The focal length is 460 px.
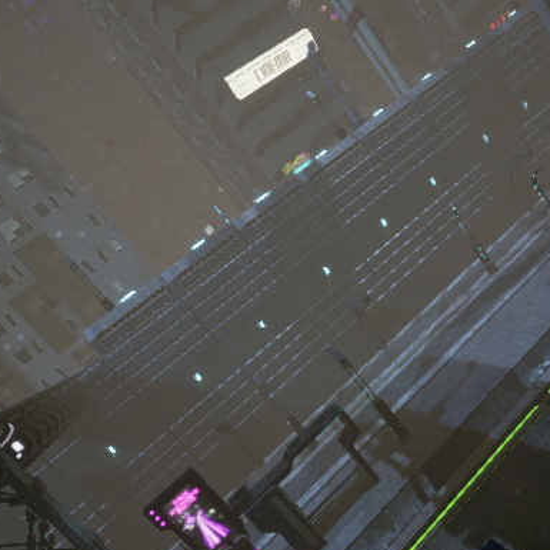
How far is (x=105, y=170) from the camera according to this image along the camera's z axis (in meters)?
69.7

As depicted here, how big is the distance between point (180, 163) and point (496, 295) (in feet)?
181

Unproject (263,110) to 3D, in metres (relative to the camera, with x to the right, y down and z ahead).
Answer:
(-0.70, -16.07, 47.33)

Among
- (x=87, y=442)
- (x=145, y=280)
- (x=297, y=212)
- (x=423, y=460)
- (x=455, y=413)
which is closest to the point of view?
(x=423, y=460)

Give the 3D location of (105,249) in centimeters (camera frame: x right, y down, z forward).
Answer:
(-1488, -209, 4451)

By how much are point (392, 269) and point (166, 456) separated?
67.5ft

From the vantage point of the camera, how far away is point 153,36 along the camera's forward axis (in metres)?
50.5

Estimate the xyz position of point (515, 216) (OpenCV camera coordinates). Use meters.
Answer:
(20.79, -5.04, 37.19)

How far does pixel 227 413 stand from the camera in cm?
3118

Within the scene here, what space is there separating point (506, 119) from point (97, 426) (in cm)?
3919

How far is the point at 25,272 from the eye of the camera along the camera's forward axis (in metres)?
43.1

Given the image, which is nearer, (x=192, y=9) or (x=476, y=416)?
(x=476, y=416)

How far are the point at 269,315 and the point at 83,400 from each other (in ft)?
40.4

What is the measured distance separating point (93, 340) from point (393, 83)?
31.8 metres

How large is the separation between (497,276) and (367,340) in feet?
34.2

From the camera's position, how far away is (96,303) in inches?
1899

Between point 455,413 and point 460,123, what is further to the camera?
point 460,123

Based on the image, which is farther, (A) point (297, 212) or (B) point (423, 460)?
(A) point (297, 212)

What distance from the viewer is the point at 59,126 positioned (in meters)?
72.1

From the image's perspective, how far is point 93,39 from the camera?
71.3 meters

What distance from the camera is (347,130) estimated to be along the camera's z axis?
4739 cm

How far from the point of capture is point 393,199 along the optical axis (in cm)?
3513

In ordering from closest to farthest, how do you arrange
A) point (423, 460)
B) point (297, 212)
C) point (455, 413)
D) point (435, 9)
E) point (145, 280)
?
point (423, 460) < point (455, 413) < point (297, 212) < point (145, 280) < point (435, 9)
